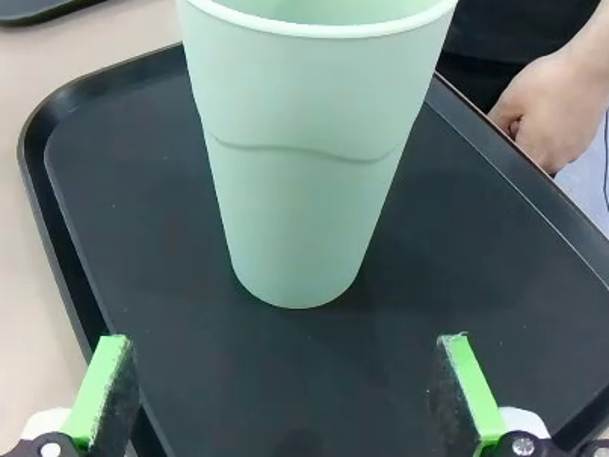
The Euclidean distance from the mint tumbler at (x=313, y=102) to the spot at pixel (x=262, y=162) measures 0.03 metres.
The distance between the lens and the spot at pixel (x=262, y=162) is 0.17 metres.
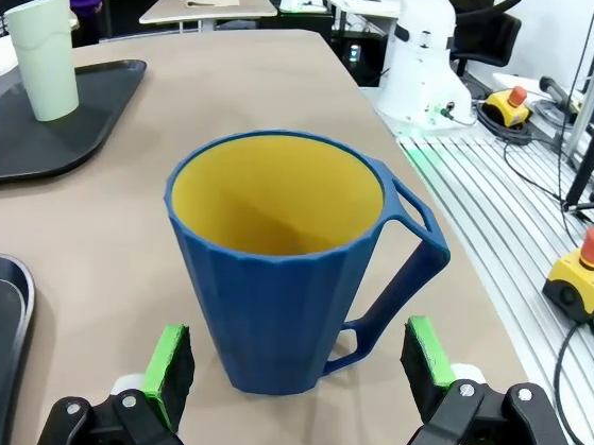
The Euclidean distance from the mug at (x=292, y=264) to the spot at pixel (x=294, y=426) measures 0.11 metres.
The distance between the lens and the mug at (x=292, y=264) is 0.11 metres.
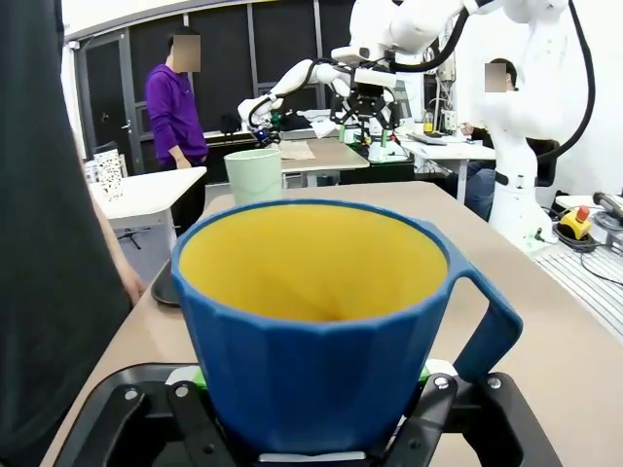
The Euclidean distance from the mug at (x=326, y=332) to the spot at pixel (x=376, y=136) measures 1.90 metres.
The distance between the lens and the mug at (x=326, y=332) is 0.06 metres.
